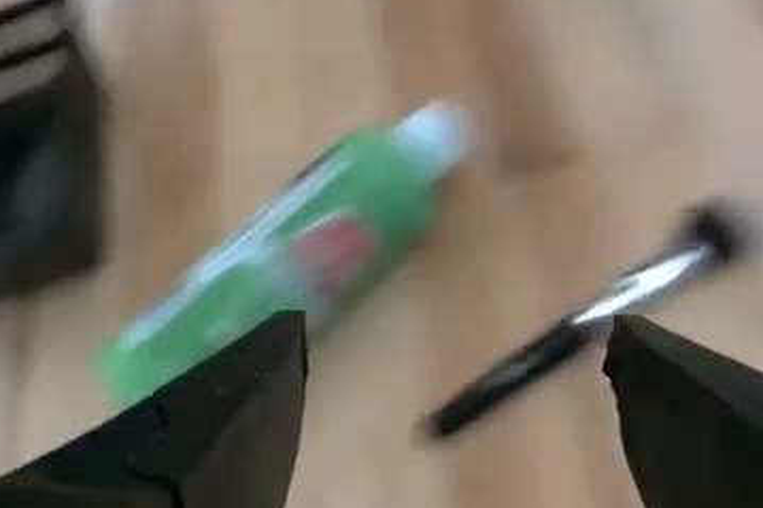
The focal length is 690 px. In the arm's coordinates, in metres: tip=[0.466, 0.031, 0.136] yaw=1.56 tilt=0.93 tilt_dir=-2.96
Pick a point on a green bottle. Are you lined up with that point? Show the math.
Green bottle: at (332, 232)
Where the gripper would land if lowered straight down: (531, 497)
Gap right in the image ~ -0.059 m
Gap up in the image ~ 0.084 m
Image right, in the arm's axes = (cos(yaw), sin(yaw)) = (cos(1.56), sin(1.56)) = (0.011, 1.000)
Image up, in the arm's axes = (-sin(yaw), cos(yaw)) = (-1.000, 0.011)
Move = gap right * image right + gap up * image up = -0.059 * (0.011, 1.000) + 0.084 * (-1.000, 0.011) = (-0.085, -0.058) m
New position = tip + move = (0.466, 0.031) + (-0.085, -0.058) = (0.381, -0.027) m
Length of the move = sqrt((-0.085)**2 + (-0.058)**2) = 0.103 m
Lined up (within 0.02 m)? 0.103 >= 0.02, so no
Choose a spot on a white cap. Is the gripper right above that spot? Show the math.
White cap: at (430, 134)
Where the gripper would land if lowered straight down: (531, 497)
Gap right in the image ~ -0.023 m
Gap up in the image ~ 0.127 m
Image right, in the arm's axes = (cos(yaw), sin(yaw)) = (cos(1.56), sin(1.56)) = (0.011, 1.000)
Image up, in the arm's axes = (-sin(yaw), cos(yaw)) = (-1.000, 0.011)
Move = gap right * image right + gap up * image up = -0.023 * (0.011, 1.000) + 0.127 * (-1.000, 0.011) = (-0.127, -0.022) m
New position = tip + move = (0.466, 0.031) + (-0.127, -0.022) = (0.339, 0.009) m
Length of the move = sqrt((-0.127)**2 + (-0.022)**2) = 0.129 m
Lined up (within 0.02 m)? 0.129 >= 0.02, so no
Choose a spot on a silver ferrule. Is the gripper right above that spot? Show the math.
Silver ferrule: at (653, 281)
Where the gripper would land if lowered straight down: (531, 497)
Gap right in the image ~ 0.051 m
Gap up in the image ~ 0.070 m
Image right, in the arm's axes = (cos(yaw), sin(yaw)) = (cos(1.56), sin(1.56)) = (0.011, 1.000)
Image up, in the arm's axes = (-sin(yaw), cos(yaw)) = (-1.000, 0.011)
Move = gap right * image right + gap up * image up = 0.051 * (0.011, 1.000) + 0.070 * (-1.000, 0.011) = (-0.069, 0.052) m
New position = tip + move = (0.466, 0.031) + (-0.069, 0.052) = (0.397, 0.083) m
Length of the move = sqrt((-0.069)**2 + 0.052**2) = 0.086 m
Lined up (within 0.02 m)? 0.086 >= 0.02, so no
